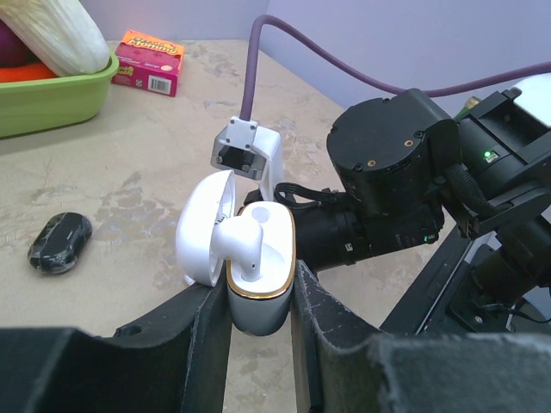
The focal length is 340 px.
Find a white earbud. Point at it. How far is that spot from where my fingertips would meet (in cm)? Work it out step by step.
Where the fingertips would meet: pixel (262, 264), depth ≈ 14.8 cm
White earbud: pixel (236, 241), depth ≈ 10.1 cm
Ahead = object depth - fingertip depth = 10.1 - 14.8 = -4.7 cm
Right of the fingertips ≈ -0.5 cm
Down from the fingertips ≈ -1.5 cm
Straight-line distance = sqrt(ahead^2 + right^2 + down^2) = sqrt((-4.7)^2 + (-0.5)^2 + (-1.5)^2) = 5.0 cm
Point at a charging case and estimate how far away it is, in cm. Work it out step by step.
Pixel: (255, 240)
Edges: (181, 213), (291, 288)
Apparent size = sqrt((291 - 181)^2 + (288 - 213)^2) = 133 px
True size ≈ 4.1 cm
Distance = focal length * true size / apparent size = 340 * 4.1 / 133 = 10.5 cm
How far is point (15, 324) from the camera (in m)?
0.265
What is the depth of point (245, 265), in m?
0.103
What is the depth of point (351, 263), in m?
0.262
